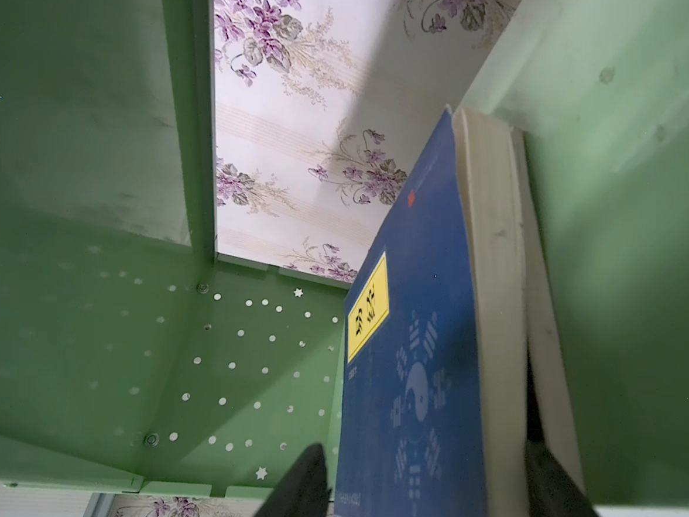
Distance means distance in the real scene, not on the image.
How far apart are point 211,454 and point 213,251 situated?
0.555 feet

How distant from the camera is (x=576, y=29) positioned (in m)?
0.12

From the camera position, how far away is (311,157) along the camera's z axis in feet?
1.70

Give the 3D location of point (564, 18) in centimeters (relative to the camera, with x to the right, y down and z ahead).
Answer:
(8.2, -8.4, 13.1)

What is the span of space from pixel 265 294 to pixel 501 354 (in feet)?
1.23

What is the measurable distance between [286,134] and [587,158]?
0.43m

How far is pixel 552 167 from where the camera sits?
12.1 centimetres

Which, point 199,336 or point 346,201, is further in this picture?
point 346,201

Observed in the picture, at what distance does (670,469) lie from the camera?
0.07 metres

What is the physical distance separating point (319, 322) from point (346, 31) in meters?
0.28

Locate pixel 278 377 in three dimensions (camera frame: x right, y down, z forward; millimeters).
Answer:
(-59, 108, 410)

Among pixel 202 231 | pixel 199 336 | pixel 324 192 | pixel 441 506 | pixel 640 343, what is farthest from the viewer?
pixel 324 192

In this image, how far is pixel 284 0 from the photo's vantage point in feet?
1.26

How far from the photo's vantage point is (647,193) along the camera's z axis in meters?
0.09

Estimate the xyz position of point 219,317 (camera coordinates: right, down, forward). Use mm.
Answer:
(-119, 54, 426)

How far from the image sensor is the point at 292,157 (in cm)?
52.5

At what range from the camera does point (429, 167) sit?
15.4 cm

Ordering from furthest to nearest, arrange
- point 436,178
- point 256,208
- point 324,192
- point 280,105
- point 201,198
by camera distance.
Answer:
point 256,208, point 324,192, point 280,105, point 201,198, point 436,178

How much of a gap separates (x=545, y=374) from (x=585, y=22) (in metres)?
0.11

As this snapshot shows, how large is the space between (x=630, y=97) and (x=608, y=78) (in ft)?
0.04

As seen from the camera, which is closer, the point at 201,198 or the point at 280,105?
the point at 201,198

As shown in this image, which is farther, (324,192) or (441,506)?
(324,192)

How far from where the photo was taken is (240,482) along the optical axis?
363 mm
